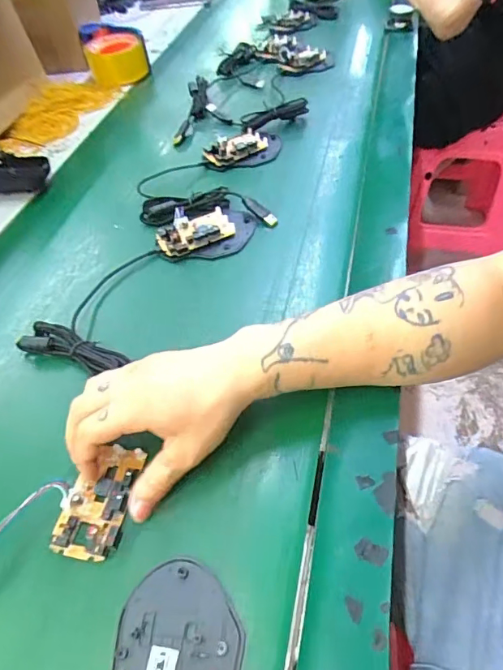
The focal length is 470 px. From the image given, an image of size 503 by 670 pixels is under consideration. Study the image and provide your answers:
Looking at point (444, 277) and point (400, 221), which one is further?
point (400, 221)

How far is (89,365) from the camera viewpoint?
412 millimetres

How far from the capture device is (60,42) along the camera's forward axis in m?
0.900

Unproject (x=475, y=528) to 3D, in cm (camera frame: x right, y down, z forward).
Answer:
(20.7, 17.9, 43.5)

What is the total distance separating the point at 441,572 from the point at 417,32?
0.852 metres

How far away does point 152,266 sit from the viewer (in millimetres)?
495

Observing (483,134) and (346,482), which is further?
(483,134)

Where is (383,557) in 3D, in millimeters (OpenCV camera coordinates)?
(84, 141, 299)

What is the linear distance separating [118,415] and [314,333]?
0.146 meters

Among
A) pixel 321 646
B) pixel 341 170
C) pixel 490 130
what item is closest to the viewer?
pixel 321 646

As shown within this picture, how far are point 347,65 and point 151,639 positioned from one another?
825 mm

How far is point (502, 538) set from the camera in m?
0.415

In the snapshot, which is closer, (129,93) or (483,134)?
(129,93)

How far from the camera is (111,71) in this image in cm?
85.7

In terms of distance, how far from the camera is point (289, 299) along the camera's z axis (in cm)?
45.1

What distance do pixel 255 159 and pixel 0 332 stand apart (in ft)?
1.216

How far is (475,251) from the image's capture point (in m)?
1.472

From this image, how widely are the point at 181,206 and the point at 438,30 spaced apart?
0.731 m

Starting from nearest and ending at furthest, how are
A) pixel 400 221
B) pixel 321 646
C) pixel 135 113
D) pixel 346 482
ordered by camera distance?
pixel 321 646 → pixel 346 482 → pixel 400 221 → pixel 135 113

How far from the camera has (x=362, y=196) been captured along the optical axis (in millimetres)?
547

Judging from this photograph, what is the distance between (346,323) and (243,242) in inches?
8.10

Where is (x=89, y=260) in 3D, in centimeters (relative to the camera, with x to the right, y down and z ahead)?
(-17.8, -8.2, 51.9)

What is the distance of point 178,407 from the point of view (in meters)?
0.314
